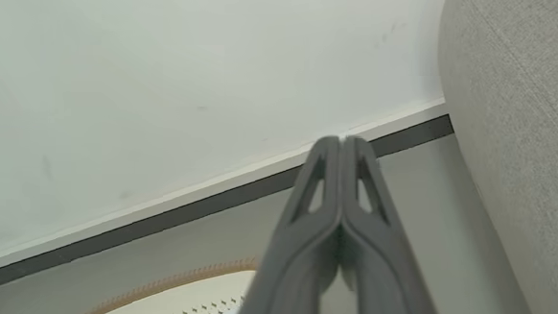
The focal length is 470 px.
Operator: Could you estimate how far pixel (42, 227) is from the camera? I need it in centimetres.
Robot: ~89 cm
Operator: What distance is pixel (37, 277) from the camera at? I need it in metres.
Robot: ~0.95 m
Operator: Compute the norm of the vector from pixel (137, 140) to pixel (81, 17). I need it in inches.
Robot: ~8 in
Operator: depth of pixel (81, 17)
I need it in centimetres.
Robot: ~63 cm
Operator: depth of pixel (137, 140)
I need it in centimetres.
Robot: ~76 cm
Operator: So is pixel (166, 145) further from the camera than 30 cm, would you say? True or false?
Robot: True
